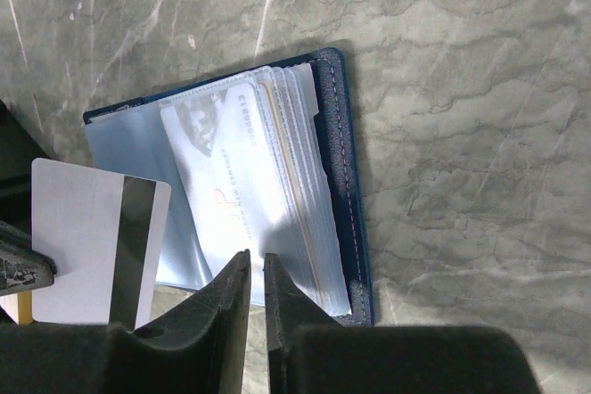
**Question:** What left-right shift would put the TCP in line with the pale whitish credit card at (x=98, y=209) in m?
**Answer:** Left by 0.068 m.

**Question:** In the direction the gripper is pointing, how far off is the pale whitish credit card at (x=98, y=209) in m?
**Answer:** 0.024 m.

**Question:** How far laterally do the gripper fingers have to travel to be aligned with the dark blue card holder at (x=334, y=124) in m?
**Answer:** Right by 0.027 m.

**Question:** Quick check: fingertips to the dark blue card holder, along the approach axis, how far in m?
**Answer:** 0.023 m.

